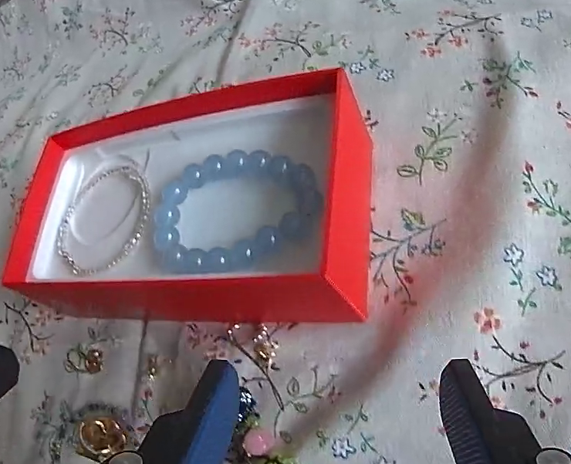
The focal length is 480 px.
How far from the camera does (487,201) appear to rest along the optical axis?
0.196 m

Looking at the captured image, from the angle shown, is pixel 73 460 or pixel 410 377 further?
pixel 73 460

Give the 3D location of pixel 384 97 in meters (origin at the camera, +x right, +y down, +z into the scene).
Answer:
(0.052, -0.073, 0.246)

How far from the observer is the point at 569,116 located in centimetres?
20.4

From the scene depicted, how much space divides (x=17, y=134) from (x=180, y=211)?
26.8cm

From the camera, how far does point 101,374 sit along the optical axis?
24.0 centimetres

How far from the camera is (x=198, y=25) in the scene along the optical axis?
0.376 m

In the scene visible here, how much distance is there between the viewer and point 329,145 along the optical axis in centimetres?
19.0

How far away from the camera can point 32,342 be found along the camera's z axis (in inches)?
10.28

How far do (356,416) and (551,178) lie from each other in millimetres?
137

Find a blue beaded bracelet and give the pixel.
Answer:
[237,211]

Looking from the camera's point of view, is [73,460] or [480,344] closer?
[480,344]

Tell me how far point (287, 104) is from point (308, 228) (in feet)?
0.207

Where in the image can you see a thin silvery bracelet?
[106,218]

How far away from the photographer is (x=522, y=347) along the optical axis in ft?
0.556

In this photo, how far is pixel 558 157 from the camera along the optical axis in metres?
0.197

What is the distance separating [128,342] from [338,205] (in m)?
0.146

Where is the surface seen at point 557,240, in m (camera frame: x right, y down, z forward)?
(0.117, 0.003, 0.182)

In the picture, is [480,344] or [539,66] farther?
[539,66]

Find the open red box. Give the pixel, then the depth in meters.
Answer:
[194,301], 0.195 meters
